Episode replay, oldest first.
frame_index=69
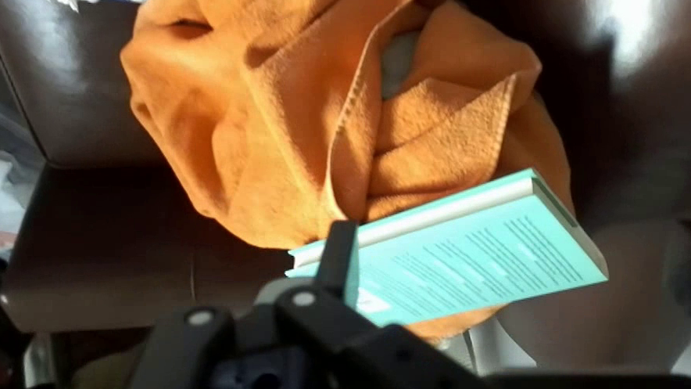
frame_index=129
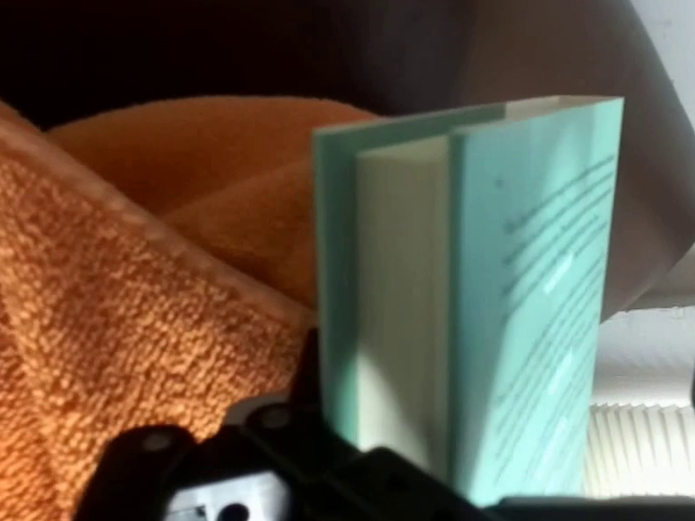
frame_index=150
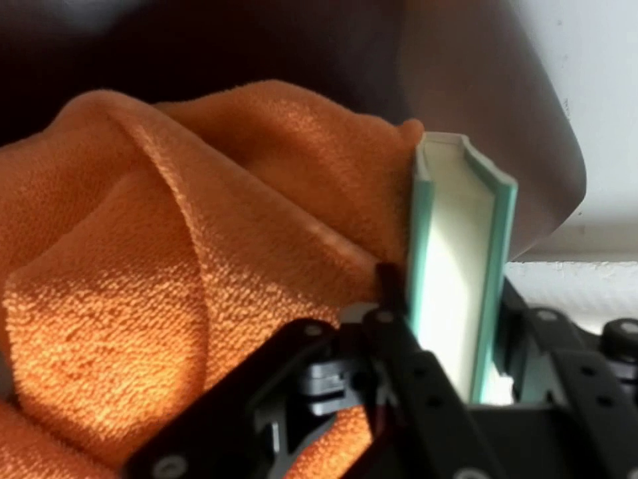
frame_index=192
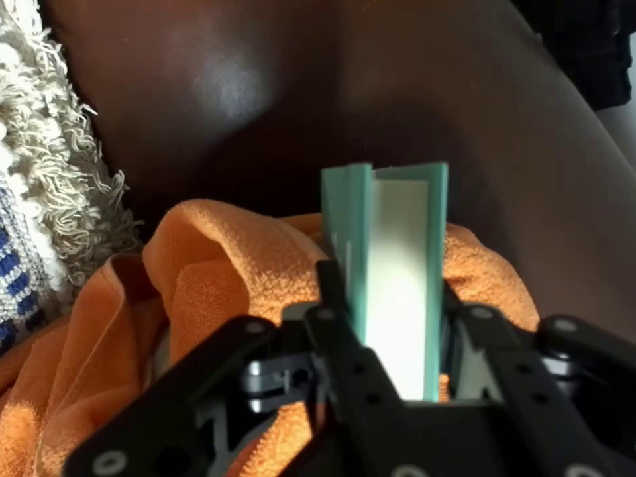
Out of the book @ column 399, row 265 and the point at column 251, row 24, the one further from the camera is the point at column 251, row 24.
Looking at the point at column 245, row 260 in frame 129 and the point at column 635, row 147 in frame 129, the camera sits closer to the point at column 245, row 260 in frame 129.
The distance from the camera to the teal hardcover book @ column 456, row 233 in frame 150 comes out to 13.6 cm.
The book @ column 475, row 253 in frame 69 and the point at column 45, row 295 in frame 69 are 65.7 cm apart.
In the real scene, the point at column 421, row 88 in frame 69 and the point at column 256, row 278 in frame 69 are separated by 44.6 cm, point to point.
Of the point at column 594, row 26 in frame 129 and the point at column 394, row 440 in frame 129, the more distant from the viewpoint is the point at column 594, row 26 in frame 129.
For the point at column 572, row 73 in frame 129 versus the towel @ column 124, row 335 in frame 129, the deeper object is the point at column 572, row 73 in frame 129.
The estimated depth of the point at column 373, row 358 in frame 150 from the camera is 10.7 cm.
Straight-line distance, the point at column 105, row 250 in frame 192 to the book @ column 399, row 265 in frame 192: 32.7 cm.
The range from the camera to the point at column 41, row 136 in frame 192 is 33.1 cm.
